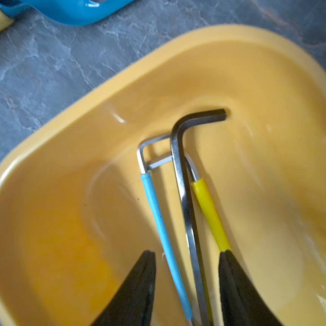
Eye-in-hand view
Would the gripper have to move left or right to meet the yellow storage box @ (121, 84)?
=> Left.
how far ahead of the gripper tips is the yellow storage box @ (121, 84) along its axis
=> 10 mm.
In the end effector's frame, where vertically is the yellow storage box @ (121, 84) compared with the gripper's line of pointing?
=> Up 81 mm.
